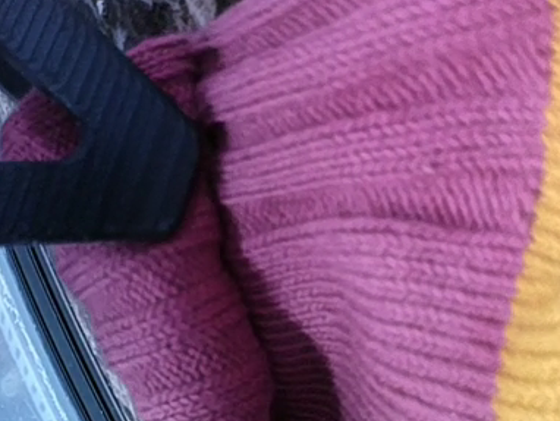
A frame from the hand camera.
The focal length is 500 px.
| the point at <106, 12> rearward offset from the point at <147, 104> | 0.039 meters |
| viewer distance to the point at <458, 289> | 0.047 meters |
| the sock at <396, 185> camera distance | 0.052 meters |
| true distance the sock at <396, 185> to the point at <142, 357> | 0.037 meters |
